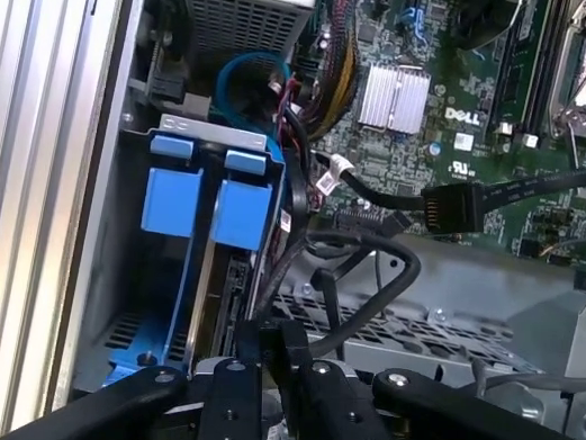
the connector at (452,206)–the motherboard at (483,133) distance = 23.8cm
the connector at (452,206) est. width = 1.6cm
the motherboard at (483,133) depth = 32.0cm
